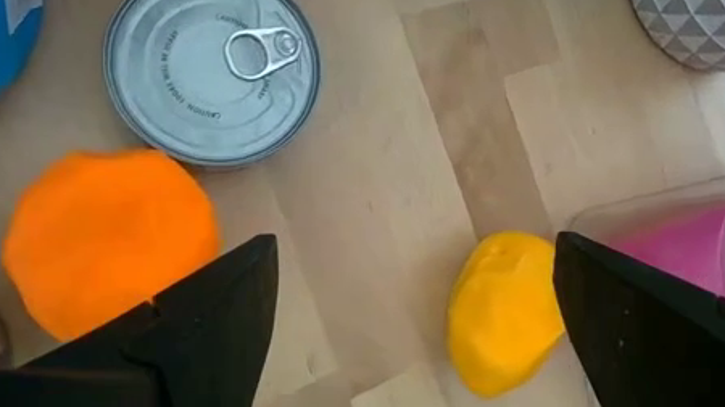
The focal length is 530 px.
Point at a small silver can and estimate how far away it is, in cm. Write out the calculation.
Pixel: (211, 65)
Edges: (115, 14), (309, 112)
Size in the image = sqrt((309 - 115)**2 + (112 - 14)**2) = 217 px
Actual size ~ 8.5 cm
Distance = focal length * actual size / size in the image = 530 * 8.5 / 217 = 20.8 cm
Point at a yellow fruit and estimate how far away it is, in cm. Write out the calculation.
Pixel: (506, 328)
Edges: (505, 232), (505, 391)
Size in the image = 391 - 232 = 159 px
Actual size ~ 7.3 cm
Distance = focal length * actual size / size in the image = 530 * 7.3 / 159 = 24.3 cm
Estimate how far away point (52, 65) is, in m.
0.22
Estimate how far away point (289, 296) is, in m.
0.25
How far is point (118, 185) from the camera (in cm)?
17.7
